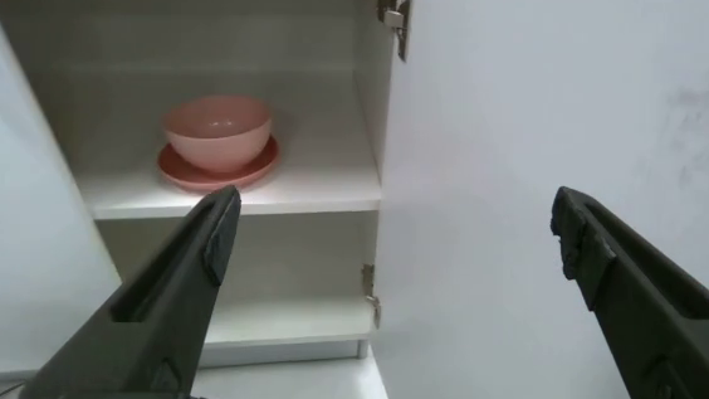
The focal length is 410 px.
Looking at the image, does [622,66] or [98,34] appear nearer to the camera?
[622,66]

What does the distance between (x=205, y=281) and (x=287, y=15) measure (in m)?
0.81

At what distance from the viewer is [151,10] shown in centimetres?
78.0

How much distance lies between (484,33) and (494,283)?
0.524 feet

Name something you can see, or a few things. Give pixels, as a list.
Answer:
- bowl [218, 131]

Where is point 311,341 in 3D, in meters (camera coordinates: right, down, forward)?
(-0.073, 0.241, 0.685)

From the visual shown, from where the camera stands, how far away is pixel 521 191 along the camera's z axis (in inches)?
9.03

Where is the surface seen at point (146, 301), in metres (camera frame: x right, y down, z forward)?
(-0.043, 0.021, 0.085)

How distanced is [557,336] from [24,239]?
57.4cm

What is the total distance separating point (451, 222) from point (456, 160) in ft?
0.17

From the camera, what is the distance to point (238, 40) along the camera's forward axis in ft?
2.73

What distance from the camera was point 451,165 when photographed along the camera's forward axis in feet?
1.01

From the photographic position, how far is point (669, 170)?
144mm

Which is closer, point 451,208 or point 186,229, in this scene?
point 186,229

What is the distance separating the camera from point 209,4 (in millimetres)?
781

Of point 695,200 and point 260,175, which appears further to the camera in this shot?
point 260,175

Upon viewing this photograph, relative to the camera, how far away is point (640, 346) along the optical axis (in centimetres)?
7.8

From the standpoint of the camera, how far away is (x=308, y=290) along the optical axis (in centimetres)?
73.9
